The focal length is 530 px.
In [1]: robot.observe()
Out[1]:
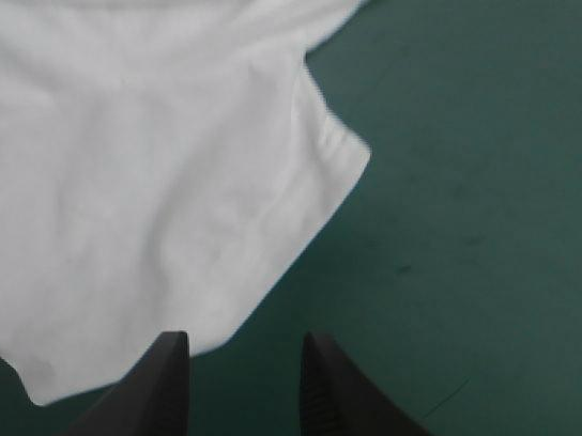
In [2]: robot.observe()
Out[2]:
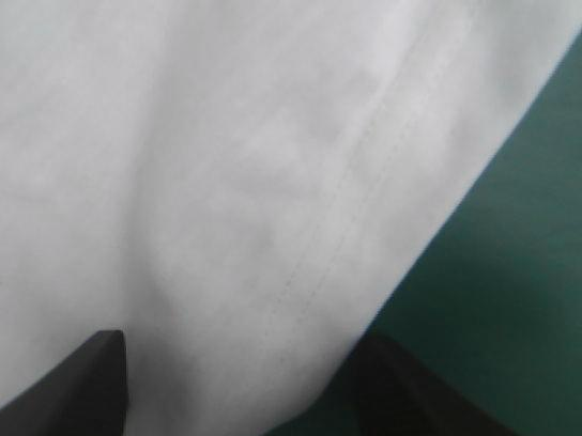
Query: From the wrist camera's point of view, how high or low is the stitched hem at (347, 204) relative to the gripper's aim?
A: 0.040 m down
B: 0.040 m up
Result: B
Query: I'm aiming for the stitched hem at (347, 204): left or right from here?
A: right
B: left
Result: A
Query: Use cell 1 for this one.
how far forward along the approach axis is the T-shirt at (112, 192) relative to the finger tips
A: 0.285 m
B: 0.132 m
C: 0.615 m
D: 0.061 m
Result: B
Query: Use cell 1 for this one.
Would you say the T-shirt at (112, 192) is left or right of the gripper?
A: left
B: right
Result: A
